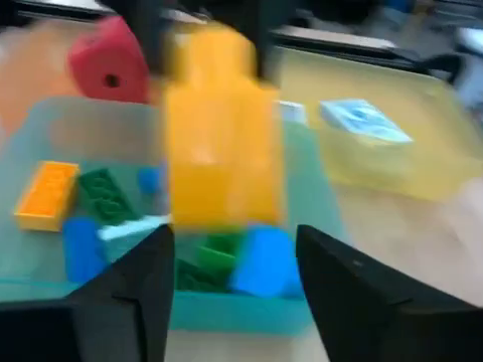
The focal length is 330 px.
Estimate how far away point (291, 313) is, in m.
0.20
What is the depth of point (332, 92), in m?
0.46
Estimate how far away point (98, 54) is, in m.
0.33
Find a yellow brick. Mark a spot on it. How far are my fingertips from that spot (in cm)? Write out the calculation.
Where the fingertips would meet: at (240, 240), depth ≈ 10.9 cm
Yellow brick: at (47, 200), depth ≈ 26.4 cm
Ahead = object depth − fingertip depth = 26.4 − 10.9 = 15.5 cm
Right of the fingertips ≈ -14.2 cm
Down from the fingertips ≈ -0.6 cm
Distance = √(ahead² + right² + down²) = √(15.5² + (-14.2)² + (-0.6)²) = 21.0 cm
